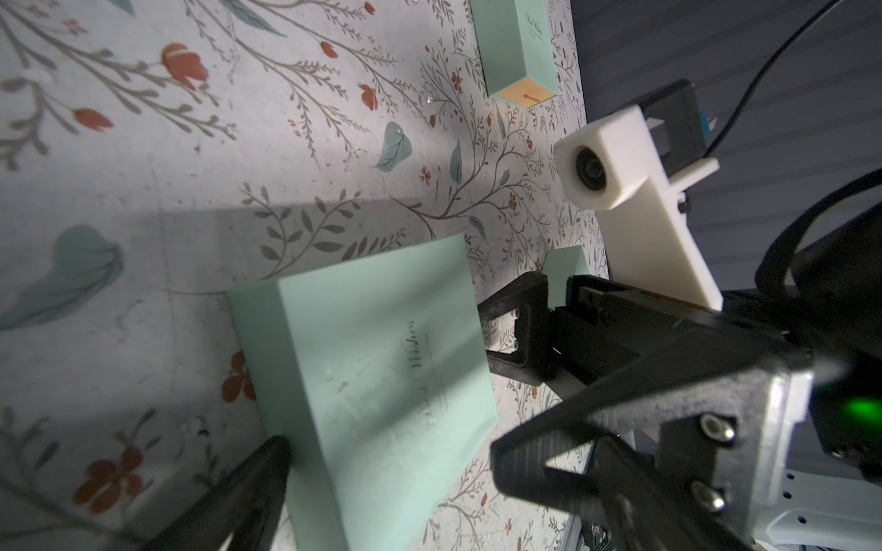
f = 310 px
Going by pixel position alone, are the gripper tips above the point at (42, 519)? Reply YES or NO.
YES
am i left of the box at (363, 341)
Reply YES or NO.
NO
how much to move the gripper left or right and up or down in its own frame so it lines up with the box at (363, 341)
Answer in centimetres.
2.4 centimetres left; 2.7 centimetres up
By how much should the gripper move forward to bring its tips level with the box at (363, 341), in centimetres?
1.5 centimetres
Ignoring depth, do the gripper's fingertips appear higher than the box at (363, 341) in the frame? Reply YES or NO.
NO
